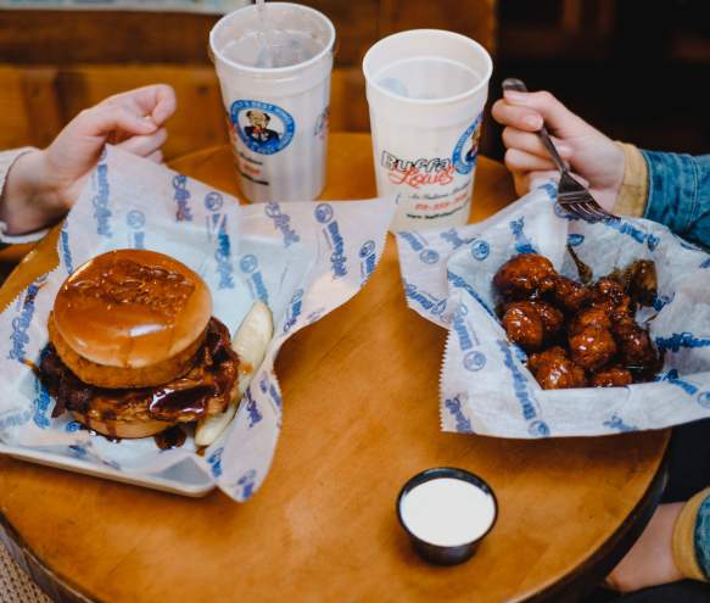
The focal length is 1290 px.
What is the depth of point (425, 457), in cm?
89.4
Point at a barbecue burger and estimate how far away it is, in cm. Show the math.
Location: (138, 347)
Endpoints: (55, 301), (233, 401)
Apparent size = √((233 − 55)² + (401 − 301)²) = 204 px
True size ≈ 14.1 cm
Depth = focal length × true size ÷ apparent size = 1290 × 14.1 ÷ 204 = 89.2 cm
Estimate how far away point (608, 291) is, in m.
0.949
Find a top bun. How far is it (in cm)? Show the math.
Location: (132, 308)
Endpoints: (54, 316), (211, 302)
Apparent size = √((211 − 54)² + (316 − 302)²) = 158 px
True size ≈ 11.0 cm
Depth = focal length × true size ÷ apparent size = 1290 × 11.0 ÷ 158 = 89.8 cm
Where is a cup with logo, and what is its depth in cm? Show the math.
Location: (426, 122)
Endpoints: (426, 29), (426, 227)
Apparent size = 227 − 29 = 198 px
True size ≈ 15.5 cm
Depth = focal length × true size ÷ apparent size = 1290 × 15.5 ÷ 198 = 101.0 cm
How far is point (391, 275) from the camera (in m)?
1.026
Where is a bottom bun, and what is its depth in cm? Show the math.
Location: (123, 426)
Endpoints: (74, 418), (175, 424)
Apparent size = √((175 − 74)² + (424 − 418)²) = 101 px
True size ≈ 7.0 cm
Depth = focal length × true size ÷ apparent size = 1290 × 7.0 ÷ 101 = 89.4 cm
